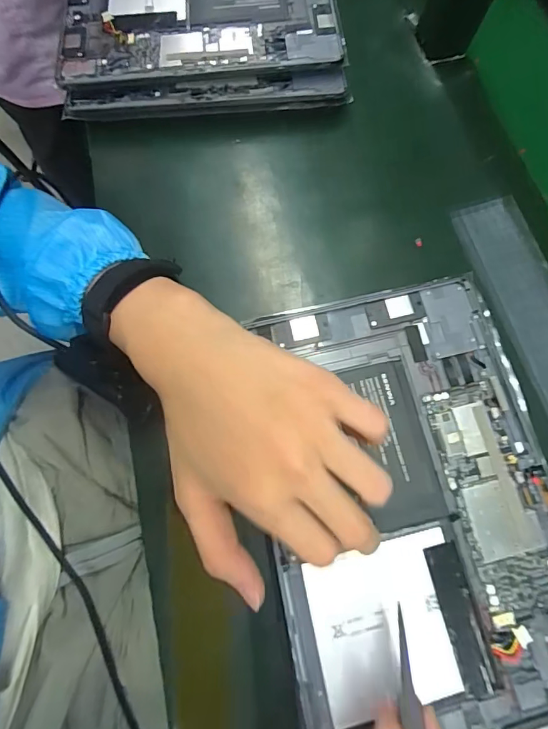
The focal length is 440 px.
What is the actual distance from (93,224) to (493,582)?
32.6 centimetres

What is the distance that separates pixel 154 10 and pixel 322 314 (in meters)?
0.355

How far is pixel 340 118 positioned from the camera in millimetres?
367

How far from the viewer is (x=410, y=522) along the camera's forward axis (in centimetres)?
27.9

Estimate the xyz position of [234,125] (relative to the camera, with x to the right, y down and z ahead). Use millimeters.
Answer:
(-36, -228, 369)

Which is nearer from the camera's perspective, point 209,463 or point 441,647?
point 209,463

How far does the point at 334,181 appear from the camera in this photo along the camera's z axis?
369 mm

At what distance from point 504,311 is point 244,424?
248 millimetres

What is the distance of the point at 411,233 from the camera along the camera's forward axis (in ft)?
1.197

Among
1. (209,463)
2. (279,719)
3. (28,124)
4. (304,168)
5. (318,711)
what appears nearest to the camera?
(209,463)

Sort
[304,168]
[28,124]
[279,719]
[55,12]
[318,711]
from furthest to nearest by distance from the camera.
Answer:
[28,124]
[55,12]
[304,168]
[279,719]
[318,711]

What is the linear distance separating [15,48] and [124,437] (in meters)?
0.548

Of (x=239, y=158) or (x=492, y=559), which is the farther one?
(x=239, y=158)

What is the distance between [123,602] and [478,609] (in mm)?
289

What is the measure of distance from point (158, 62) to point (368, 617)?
1.461 ft

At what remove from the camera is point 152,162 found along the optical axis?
38.4 cm

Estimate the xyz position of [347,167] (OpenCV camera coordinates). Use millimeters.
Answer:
(69, -187, 368)

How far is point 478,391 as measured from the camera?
0.287 meters

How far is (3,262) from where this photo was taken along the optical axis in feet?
1.045

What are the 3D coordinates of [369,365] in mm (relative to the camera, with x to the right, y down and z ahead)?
(65, -6, 292)

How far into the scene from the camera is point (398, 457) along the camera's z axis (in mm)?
284

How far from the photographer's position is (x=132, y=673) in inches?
16.32

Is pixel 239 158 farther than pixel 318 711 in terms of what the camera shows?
Yes
